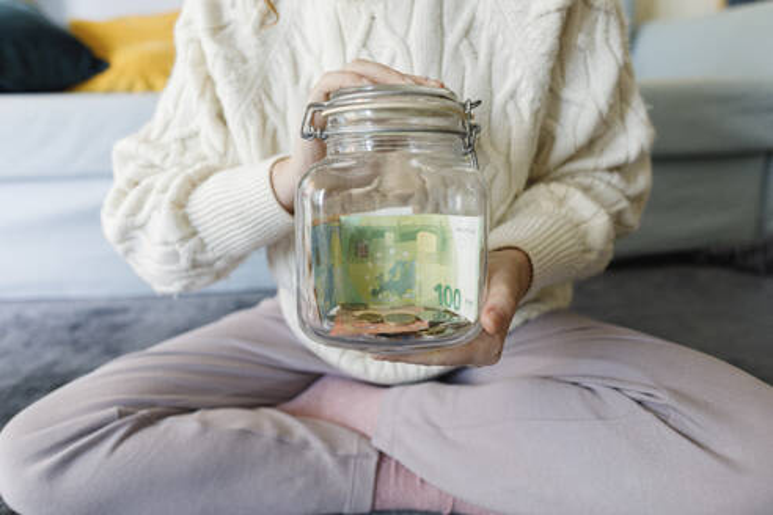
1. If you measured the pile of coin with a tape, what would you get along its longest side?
Around 94 mm
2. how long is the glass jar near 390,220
Around 184 mm
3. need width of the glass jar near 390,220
Around 130 mm
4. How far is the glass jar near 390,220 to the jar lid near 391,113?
Around 74 mm
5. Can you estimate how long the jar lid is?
Around 109 mm
